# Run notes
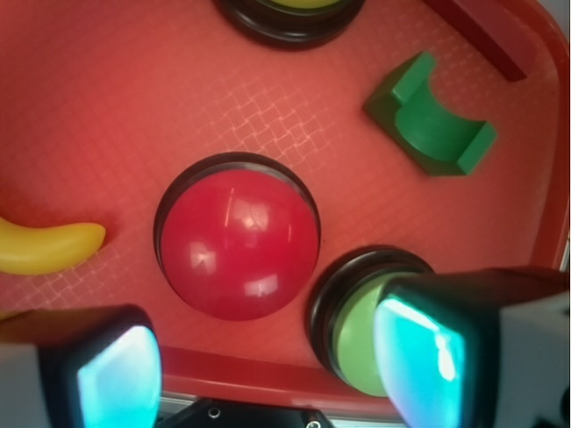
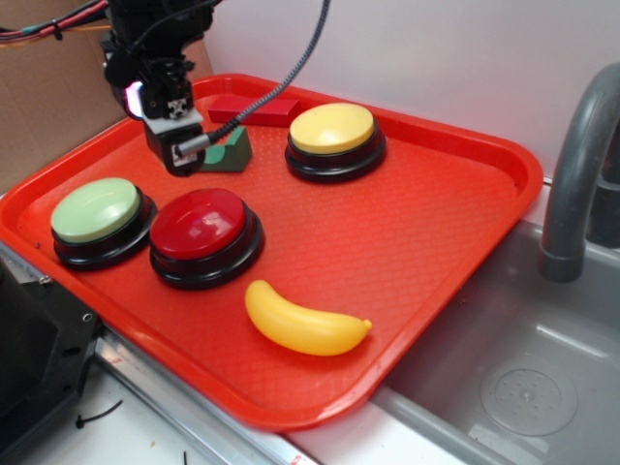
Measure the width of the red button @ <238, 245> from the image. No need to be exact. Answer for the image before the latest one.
69 mm
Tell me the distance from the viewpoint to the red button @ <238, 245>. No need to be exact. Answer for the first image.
126 mm
